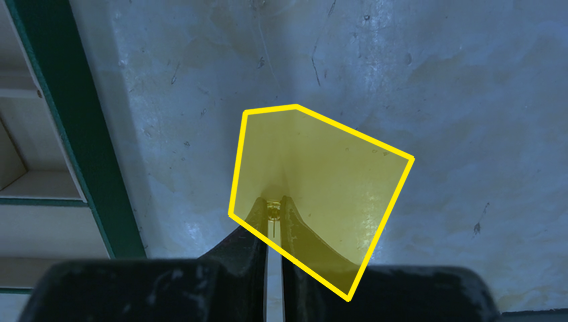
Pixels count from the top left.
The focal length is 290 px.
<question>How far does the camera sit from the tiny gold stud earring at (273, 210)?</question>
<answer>12.1 centimeters</answer>
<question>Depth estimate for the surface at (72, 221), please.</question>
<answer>15.9 centimeters</answer>
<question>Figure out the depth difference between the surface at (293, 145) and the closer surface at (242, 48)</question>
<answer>2.2 centimeters</answer>
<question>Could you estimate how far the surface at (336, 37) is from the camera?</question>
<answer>10.8 centimeters</answer>
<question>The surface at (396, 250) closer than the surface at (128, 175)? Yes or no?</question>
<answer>no</answer>
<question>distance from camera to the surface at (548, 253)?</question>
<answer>16.7 centimeters</answer>
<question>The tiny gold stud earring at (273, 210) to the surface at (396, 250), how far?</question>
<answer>9.0 centimeters</answer>
